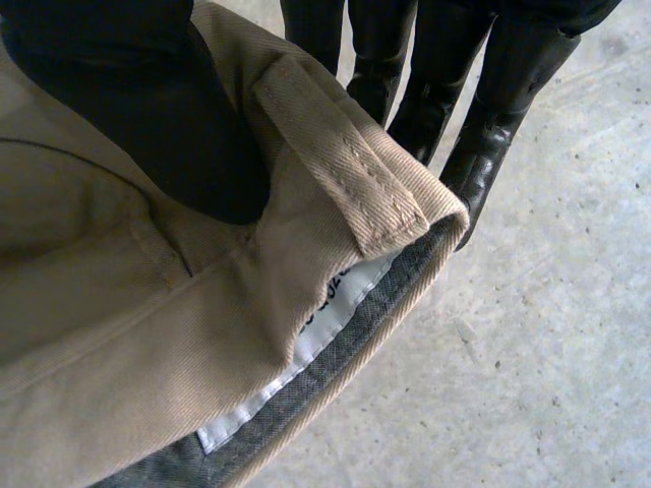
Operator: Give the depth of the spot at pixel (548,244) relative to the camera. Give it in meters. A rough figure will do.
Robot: It's 0.67 meters away.
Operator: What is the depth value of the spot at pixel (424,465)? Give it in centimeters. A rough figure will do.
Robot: 62 centimeters.
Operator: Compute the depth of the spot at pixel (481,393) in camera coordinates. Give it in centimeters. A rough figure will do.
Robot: About 64 centimeters from the camera.
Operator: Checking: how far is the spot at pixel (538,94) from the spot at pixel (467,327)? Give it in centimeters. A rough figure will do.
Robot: That's roughly 43 centimeters.
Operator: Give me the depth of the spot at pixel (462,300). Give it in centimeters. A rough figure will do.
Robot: 65 centimeters from the camera.
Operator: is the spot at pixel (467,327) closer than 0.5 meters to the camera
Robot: Nope
